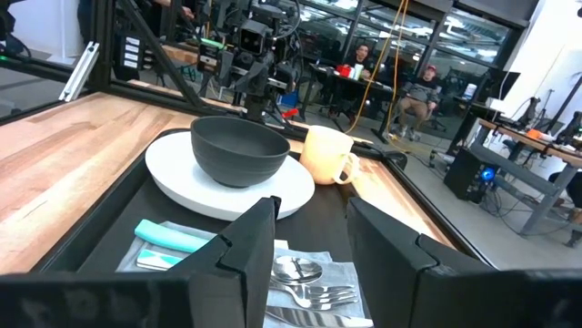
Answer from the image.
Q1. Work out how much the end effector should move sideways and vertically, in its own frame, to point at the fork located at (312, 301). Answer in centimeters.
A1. 1.2 centimeters to the right / 17.6 centimeters down

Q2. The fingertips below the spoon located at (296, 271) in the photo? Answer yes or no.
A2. No

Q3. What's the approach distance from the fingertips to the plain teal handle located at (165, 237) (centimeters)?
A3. 15.7 centimeters

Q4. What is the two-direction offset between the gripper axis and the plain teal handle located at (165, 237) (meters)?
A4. 0.136 meters to the left / 0.117 meters down

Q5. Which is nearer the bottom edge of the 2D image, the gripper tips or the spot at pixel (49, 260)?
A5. The spot at pixel (49, 260)

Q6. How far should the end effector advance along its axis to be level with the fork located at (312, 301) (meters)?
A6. 0.134 meters

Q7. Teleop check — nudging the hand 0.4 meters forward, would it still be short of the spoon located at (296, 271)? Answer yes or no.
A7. No

